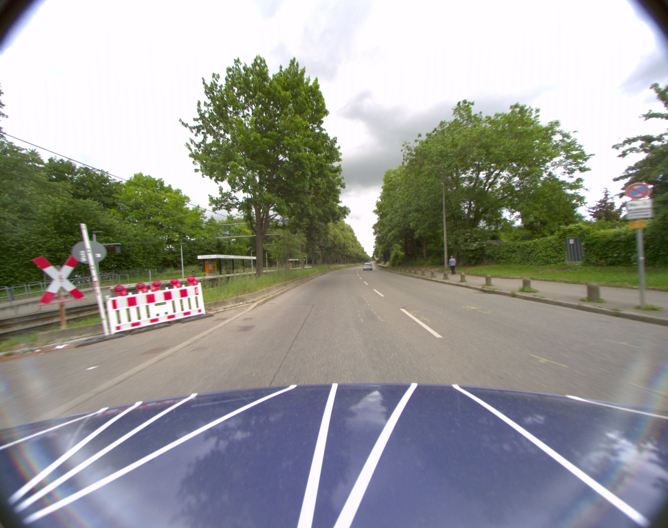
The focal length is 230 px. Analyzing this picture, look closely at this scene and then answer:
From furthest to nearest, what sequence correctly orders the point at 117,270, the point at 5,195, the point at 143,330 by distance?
the point at 117,270 > the point at 5,195 > the point at 143,330

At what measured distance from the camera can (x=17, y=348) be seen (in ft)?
19.6

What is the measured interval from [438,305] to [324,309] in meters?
4.28

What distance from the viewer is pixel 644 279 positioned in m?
9.46

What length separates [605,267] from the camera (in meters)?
14.0

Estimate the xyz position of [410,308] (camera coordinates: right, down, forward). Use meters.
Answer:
(2.64, 1.48, 8.26)

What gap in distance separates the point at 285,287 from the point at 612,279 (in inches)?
672

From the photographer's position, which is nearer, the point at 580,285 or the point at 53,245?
the point at 580,285

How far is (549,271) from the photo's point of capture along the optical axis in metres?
16.0

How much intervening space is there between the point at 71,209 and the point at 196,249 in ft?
64.1

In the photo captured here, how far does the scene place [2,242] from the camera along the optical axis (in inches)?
654

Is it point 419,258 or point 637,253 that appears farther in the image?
point 419,258

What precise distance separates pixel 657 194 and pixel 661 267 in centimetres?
385

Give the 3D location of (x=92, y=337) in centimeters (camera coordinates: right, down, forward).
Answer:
(-654, 191, 632)

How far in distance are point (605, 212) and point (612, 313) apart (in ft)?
123

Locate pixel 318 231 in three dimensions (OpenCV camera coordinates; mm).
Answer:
(-2301, -4860, 32562)

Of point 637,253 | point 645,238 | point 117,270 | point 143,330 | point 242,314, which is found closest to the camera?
point 143,330

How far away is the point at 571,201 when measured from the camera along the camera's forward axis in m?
18.6

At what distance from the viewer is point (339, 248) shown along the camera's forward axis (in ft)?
172

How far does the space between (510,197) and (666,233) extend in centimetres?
1317

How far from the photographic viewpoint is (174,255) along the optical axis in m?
37.1

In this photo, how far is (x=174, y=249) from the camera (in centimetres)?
3681

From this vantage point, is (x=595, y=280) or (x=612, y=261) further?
(x=612, y=261)
